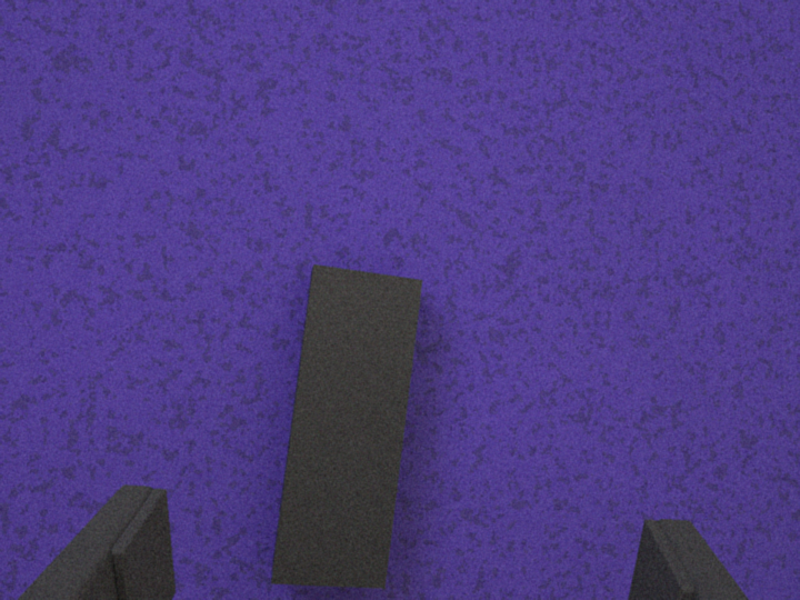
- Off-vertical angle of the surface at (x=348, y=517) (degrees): 90
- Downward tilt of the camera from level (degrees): 79
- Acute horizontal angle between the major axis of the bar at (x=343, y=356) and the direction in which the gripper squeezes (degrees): 86
